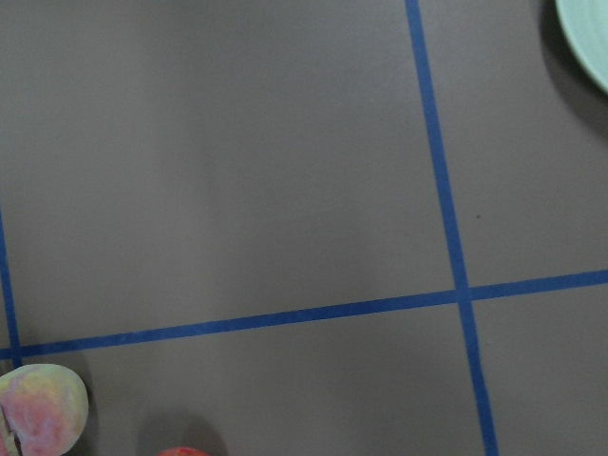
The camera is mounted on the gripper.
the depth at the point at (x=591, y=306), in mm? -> 321 millimetres, roughly.
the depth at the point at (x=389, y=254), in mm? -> 346 millimetres, roughly.
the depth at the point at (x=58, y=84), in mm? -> 401 millimetres, roughly.
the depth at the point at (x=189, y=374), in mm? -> 372 millimetres, roughly.
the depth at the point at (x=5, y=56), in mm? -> 412 millimetres, roughly.
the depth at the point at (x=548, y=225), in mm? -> 326 millimetres, roughly.
